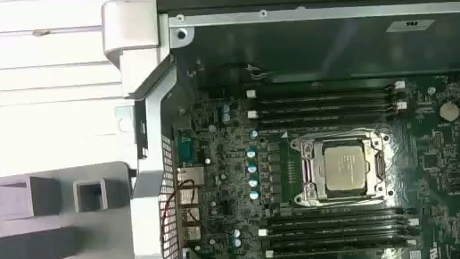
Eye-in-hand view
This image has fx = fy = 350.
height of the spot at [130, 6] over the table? 16.4cm
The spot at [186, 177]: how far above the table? 4.0cm
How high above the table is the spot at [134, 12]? 16.4cm
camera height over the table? 36.6cm
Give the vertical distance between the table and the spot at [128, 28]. 16.3cm
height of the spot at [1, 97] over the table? 0.0cm
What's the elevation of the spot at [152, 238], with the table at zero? 16.0cm
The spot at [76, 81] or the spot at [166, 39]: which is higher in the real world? the spot at [166, 39]
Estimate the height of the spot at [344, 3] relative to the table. 15.9cm
